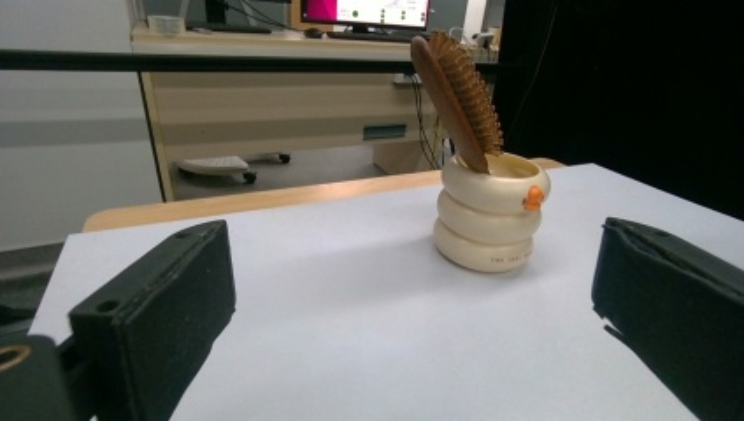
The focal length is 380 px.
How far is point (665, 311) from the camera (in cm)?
7.2
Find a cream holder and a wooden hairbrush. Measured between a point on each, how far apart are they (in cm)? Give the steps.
Cream holder: pixel (488, 204), depth: about 34.0 cm
Wooden hairbrush: pixel (443, 64), depth: about 29.9 cm
Difference in the image plane: about 12.0 cm
Depth difference = 34.0 - 29.9 = 4.1 cm
Distance = sqrt(difference in the image plane^2 + depth difference^2) = sqrt(12.0^2 + 4.1^2) = 12.7 cm
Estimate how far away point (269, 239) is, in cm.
40.5
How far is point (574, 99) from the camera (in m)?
1.545
